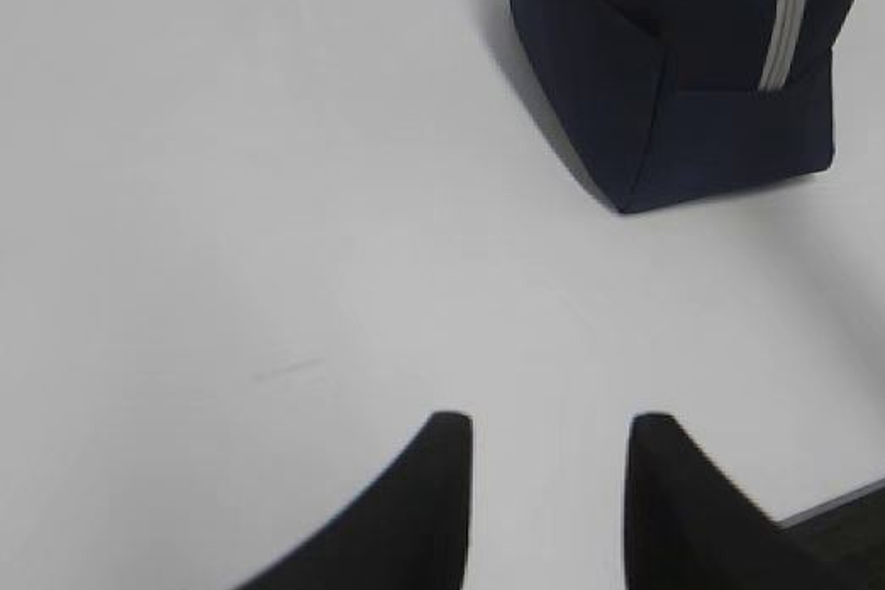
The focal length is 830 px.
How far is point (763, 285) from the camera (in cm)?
47.1
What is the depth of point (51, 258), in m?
0.457
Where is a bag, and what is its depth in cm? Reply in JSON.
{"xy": [680, 29], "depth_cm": 41.1}
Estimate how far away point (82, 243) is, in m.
0.465
